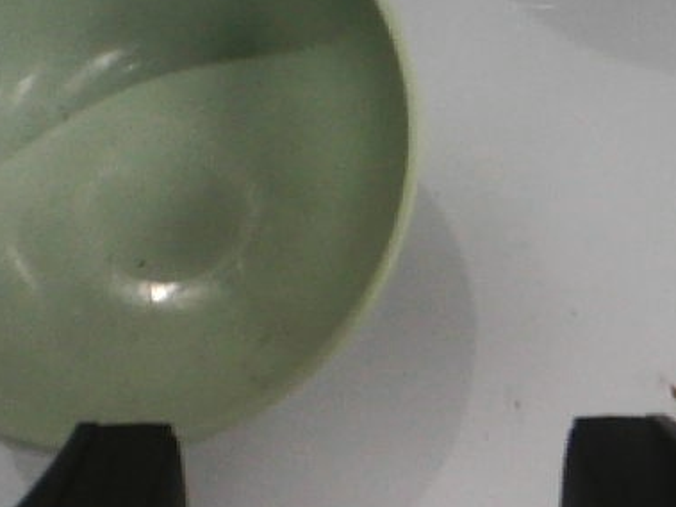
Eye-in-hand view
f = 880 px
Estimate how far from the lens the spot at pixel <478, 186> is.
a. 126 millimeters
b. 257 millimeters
b

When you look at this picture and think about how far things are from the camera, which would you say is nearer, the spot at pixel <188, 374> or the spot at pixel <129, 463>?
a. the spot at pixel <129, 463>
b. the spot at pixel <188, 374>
a

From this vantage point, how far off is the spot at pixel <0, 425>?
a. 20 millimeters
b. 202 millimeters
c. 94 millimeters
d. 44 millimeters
b

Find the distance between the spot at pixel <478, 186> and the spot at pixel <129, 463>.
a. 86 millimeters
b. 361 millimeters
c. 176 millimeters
c

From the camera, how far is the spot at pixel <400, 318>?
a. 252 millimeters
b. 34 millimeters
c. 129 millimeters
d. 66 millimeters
a

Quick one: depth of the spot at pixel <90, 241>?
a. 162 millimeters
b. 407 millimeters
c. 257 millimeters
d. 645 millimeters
c

